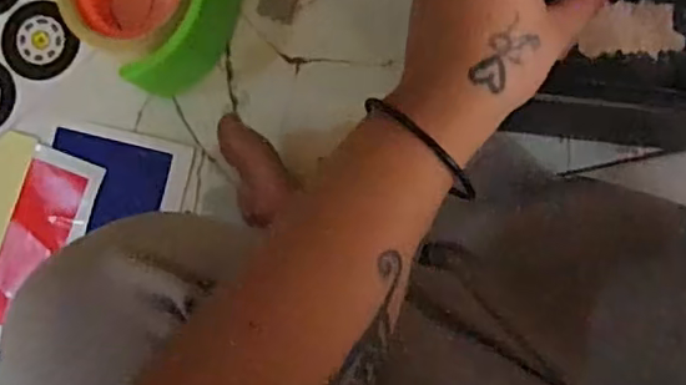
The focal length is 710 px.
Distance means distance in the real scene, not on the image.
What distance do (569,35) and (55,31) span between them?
1.286ft

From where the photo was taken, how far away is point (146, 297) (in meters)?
0.305

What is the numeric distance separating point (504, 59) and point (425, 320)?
0.501 feet

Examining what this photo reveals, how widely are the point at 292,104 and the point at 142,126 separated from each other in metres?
0.109

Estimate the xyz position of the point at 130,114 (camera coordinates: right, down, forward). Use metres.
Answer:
(-0.152, -0.056, 0.522)

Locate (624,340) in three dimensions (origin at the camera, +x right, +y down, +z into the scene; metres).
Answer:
(0.150, 0.079, 0.365)

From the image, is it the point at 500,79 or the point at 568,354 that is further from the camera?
the point at 568,354

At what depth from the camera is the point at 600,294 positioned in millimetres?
383

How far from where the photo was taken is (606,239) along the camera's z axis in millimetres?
405

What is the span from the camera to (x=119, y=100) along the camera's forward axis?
1.710 ft

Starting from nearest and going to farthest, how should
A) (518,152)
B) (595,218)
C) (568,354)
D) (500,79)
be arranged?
(500,79), (568,354), (595,218), (518,152)

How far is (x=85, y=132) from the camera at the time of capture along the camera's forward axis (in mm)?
527

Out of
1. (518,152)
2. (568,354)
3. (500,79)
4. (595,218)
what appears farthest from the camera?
(518,152)

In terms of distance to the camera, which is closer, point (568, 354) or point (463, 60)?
point (463, 60)

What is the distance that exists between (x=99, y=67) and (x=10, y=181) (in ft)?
0.336

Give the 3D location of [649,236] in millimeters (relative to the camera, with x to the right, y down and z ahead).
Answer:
(179, 25, 401)

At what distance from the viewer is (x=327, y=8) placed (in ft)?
1.652

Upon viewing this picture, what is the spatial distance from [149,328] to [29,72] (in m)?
0.316

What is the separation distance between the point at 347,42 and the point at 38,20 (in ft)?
0.754

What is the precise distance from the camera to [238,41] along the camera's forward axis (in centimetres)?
51.4

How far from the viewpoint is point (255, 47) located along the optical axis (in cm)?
51.0

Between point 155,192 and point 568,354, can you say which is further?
point 155,192

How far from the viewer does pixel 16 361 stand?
0.330 meters
